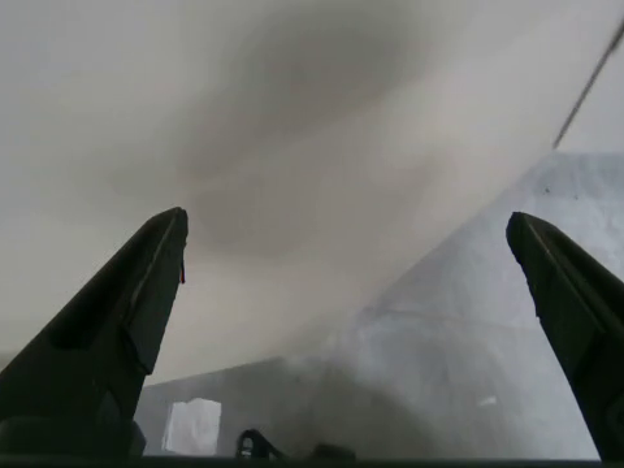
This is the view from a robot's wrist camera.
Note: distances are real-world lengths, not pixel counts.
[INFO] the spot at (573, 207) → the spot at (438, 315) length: 26 centimetres
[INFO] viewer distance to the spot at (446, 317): 64 centimetres
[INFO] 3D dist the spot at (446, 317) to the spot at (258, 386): 33 centimetres
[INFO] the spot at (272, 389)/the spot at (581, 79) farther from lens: The spot at (272, 389)
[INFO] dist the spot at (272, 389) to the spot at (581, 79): 60 centimetres
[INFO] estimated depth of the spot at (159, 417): 77 centimetres
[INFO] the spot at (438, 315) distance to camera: 65 centimetres
